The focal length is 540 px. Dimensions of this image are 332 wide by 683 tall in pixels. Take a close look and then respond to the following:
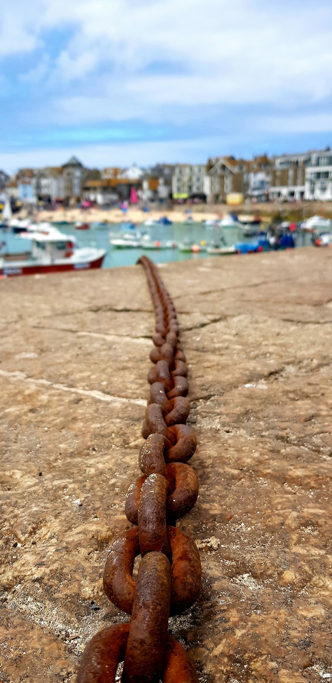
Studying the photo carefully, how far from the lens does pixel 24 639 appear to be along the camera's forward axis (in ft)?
3.20

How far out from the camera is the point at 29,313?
365 cm

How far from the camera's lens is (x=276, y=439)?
1.73 meters

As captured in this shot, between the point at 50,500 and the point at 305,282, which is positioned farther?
the point at 305,282

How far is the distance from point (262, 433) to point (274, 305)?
2.08 m

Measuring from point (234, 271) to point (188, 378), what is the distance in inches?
126

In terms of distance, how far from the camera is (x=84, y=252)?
25107 mm

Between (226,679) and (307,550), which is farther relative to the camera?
(307,550)

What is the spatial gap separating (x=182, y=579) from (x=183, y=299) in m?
3.23

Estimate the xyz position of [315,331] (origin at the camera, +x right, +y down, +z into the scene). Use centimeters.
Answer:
(83, -5, 302)

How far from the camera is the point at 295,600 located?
3.45ft

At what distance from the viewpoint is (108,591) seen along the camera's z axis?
0.90m

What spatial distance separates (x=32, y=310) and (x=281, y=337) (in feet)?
5.79

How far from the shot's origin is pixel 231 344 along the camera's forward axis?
2833 mm

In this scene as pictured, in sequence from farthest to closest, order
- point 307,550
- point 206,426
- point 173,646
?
1. point 206,426
2. point 307,550
3. point 173,646

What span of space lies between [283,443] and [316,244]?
7.09 meters

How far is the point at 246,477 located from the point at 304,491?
6.4 inches

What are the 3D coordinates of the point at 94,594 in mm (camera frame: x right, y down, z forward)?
(-147, 520, 1080)

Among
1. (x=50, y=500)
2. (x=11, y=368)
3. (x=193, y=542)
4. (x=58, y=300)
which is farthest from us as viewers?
(x=58, y=300)

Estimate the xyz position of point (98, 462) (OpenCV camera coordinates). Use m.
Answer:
(-0.20, 0.36, 1.60)

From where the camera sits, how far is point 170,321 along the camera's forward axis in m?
2.75

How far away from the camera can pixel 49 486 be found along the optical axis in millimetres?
1474
